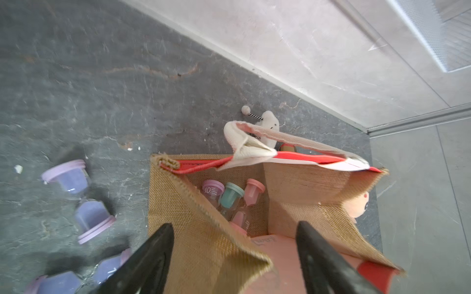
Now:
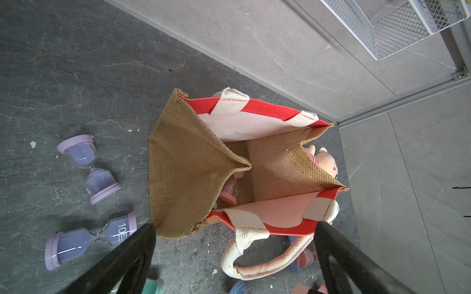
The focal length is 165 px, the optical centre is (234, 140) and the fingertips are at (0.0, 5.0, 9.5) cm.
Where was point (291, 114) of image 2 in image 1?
[330, 160]
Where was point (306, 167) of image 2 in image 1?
[345, 234]
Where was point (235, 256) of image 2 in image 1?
out of view
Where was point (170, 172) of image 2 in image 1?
[171, 205]
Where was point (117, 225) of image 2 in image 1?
[107, 269]
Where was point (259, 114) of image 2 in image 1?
[287, 158]
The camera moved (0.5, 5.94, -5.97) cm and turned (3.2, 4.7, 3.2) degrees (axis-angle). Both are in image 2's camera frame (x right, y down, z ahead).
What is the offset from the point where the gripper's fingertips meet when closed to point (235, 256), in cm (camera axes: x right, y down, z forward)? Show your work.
In image 1: out of view, so can't triangulate
Depth by eye ≈ 15.9 cm
Right of the camera ≈ 0.1 cm
Down from the camera ≈ 10.5 cm
Offset = (right, down, depth) - fingertips = (0.1, 10.5, 15.9) - (0.0, 5.0, 9.5) = (0.1, 5.5, 6.4) cm
Would the fingertips close on that exact spot? no
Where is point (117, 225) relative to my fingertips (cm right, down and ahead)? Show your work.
In image 1: (107, 269)
Lens distortion: small
Without the rotation = (107, 269) rotated by (-3.2, -4.7, -3.2) degrees = (85, 303)
Disparity in y = 303 - 225 = 78 px
Pixels from centre = 303 - 140 = 163 px
Depth = (focal length · move down - pixels from centre · move ahead) / disparity = (165 · 5.94 - 163 · (-5.97)) / 78 = (980.1 - (-973.11)) / 78 = 1953.21 / 78 = 25.0 cm
Right of the camera ≈ -17.8 cm
Down from the camera ≈ 12.0 cm
Offset = (right, down, depth) - fingertips = (-17.8, 12.0, 25.0) - (0.0, 5.0, 9.5) = (-17.8, 7.0, 15.5) cm
Would the fingertips close on that exact spot? no
